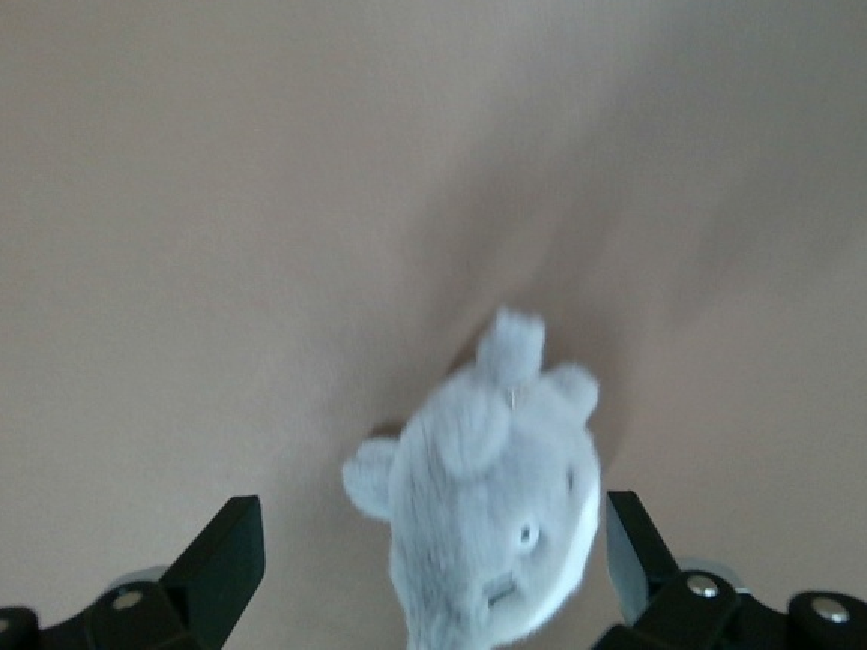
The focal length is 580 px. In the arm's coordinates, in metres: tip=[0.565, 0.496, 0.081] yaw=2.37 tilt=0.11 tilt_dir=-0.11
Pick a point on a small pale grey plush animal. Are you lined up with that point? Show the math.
Small pale grey plush animal: at (493, 517)
Spot straight below the gripper: (442, 477)
Offset right in the picture ≈ 0.017 m
Offset up in the picture ≈ -0.010 m
Picture right, in the arm's axes = (cos(yaw), sin(yaw)) = (cos(2.37), sin(2.37)) = (-0.717, 0.697)
Picture up, in the arm's axes = (-sin(yaw), cos(yaw)) = (-0.697, -0.717)
Move = offset right · picture right + offset up · picture up = 0.017 · (-0.717, 0.697) + (-0.010) · (-0.697, -0.717) = (-0.005, 0.019) m
New position = tip + move = (0.565, 0.496) + (-0.005, 0.019) = (0.560, 0.515) m
Distance to move = √((-0.005)² + 0.019²) = 0.01965 m
Lined up (within 0.02 m)? 0.01965 < 0.02, so yes
